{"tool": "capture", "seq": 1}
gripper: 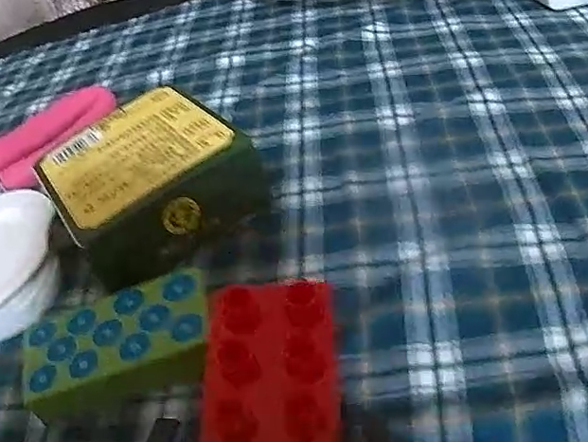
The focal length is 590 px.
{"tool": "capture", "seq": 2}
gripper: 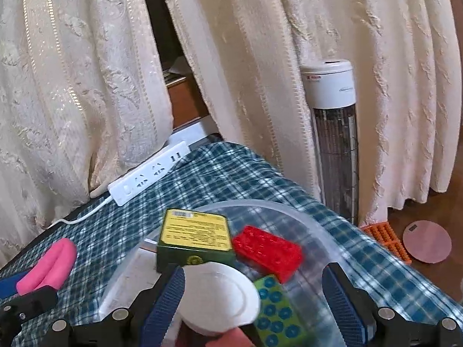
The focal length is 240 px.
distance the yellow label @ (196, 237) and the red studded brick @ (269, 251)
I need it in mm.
About 62 mm.
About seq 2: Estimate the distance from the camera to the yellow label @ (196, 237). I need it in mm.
About 193 mm.
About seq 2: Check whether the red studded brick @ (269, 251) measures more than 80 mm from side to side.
No.
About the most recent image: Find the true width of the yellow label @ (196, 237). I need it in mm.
About 60 mm.
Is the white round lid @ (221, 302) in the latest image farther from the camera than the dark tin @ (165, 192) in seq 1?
No.
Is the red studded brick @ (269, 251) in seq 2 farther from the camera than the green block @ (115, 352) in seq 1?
Yes.
